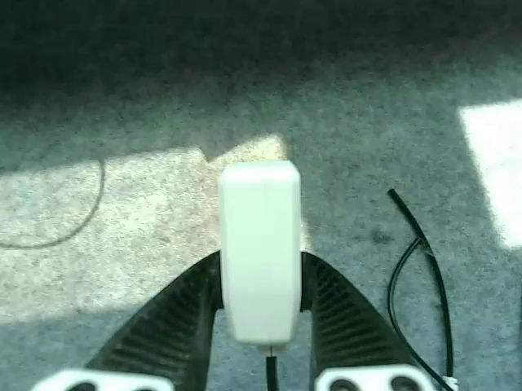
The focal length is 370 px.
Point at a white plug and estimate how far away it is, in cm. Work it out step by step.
Location: (262, 219)
Opposite edges: (258, 162), (263, 347)
Span in the image = sqrt((263 - 258)**2 + (347 - 162)**2) = 185 px
Physical span ~ 5.6 cm
Depth = focal length * physical span / span in the image = 370 * 5.6 / 185 = 11.2 cm
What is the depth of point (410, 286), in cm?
26.0
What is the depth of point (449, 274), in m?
0.263
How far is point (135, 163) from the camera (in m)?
0.259
